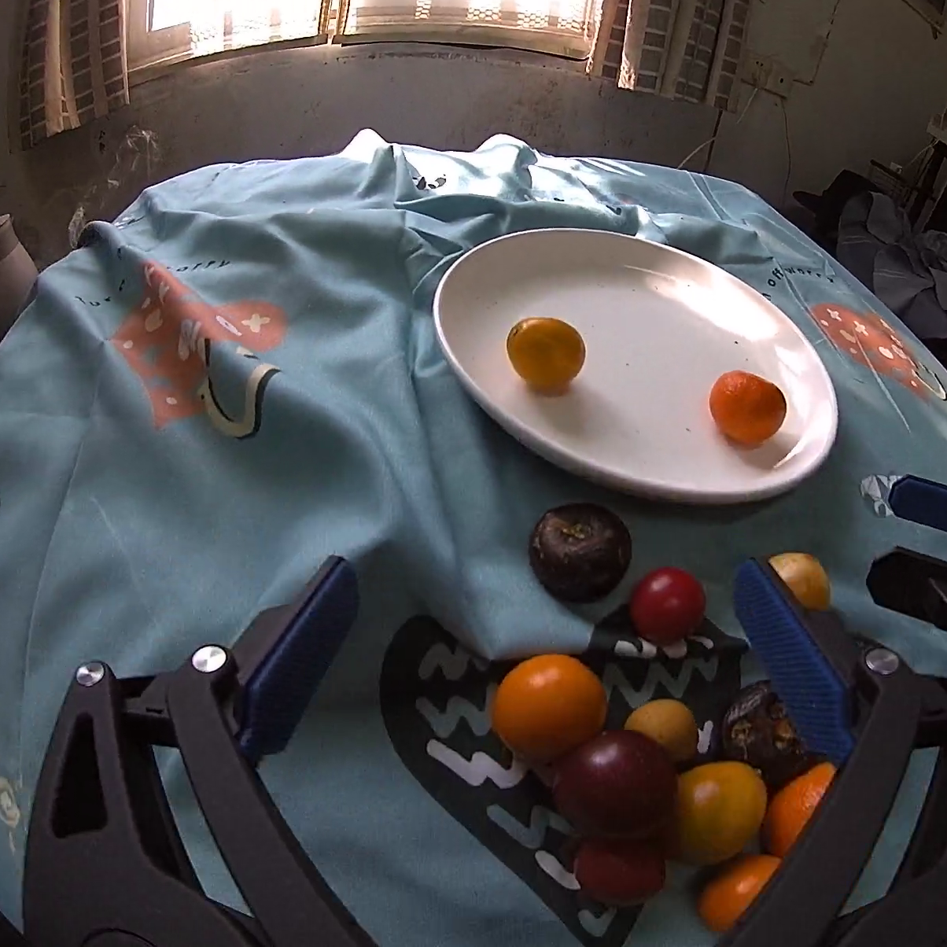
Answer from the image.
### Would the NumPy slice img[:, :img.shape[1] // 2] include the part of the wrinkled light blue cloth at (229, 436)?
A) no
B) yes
B) yes

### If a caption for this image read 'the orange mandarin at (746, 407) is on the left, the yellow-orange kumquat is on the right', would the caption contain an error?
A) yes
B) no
A) yes

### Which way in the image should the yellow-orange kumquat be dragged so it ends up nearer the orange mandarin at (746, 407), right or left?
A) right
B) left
A) right

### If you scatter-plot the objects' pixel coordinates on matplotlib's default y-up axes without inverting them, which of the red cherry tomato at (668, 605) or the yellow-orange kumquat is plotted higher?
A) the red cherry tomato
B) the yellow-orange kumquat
A) the red cherry tomato

